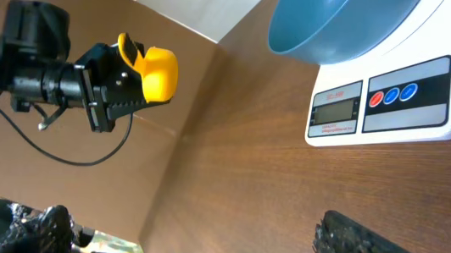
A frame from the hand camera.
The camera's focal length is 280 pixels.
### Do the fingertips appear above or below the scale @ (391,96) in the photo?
below

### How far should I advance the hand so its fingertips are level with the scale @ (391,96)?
152 mm

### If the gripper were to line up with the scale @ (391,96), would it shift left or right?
right

